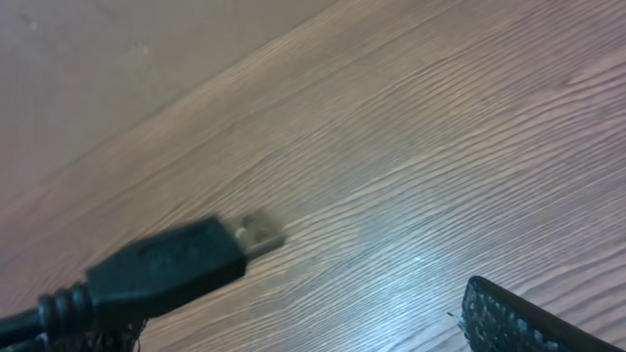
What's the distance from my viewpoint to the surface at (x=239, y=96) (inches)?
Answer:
22.2 inches
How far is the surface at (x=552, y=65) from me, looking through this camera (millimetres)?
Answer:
370 millimetres
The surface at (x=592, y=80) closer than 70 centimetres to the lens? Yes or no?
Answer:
yes
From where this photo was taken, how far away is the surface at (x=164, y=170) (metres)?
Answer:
0.544 metres
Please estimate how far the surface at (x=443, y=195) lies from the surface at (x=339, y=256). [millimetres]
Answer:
132 millimetres
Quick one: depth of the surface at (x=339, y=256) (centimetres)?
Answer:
35.5 centimetres
